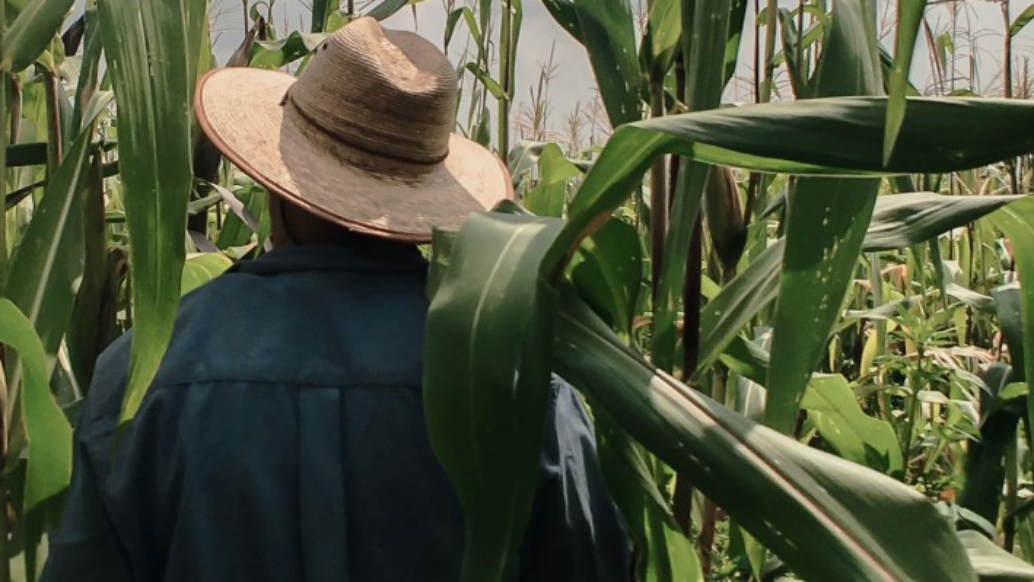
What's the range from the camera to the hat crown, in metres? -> Roughly 1.92 m
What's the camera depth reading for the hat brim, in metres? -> Roughly 1.92 m
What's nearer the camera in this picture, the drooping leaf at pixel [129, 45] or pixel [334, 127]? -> The drooping leaf at pixel [129, 45]
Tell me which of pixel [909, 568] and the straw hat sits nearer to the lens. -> Pixel [909, 568]
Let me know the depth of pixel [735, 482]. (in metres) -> Roughly 1.39 m
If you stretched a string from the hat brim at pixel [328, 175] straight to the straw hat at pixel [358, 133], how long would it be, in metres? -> Roughly 0.06 m
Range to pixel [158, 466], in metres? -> Roughly 1.89 m
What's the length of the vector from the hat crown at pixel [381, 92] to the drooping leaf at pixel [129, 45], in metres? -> Roughly 0.52 m
